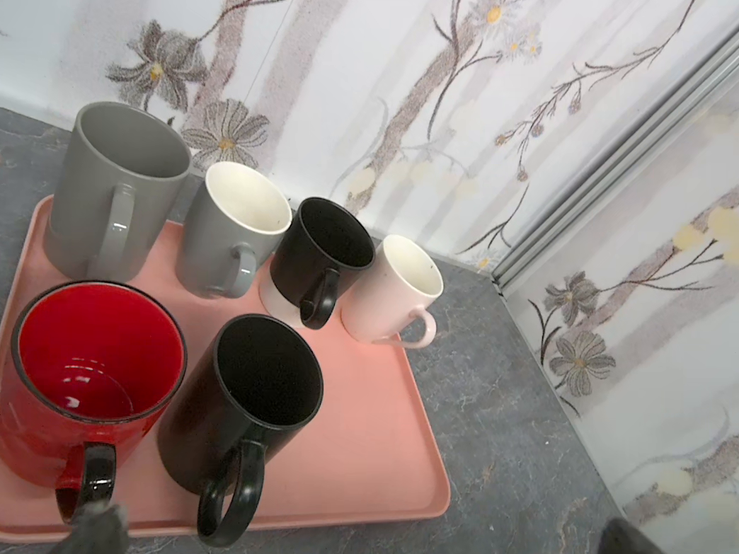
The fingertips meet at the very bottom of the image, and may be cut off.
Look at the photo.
Input: Forward gap along the gripper's axis between gripper tips and the handle located at [219, 529]?
Output: 117 millimeters
Input: Should the hand be moved left or right to match up with the handle located at [219, 529]?
Output: left
Input: Do we move right or left to line up with the cream mug?
Output: right
Input: How far off are the gripper fingertips from the pink tray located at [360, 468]?
Output: 352 millimeters
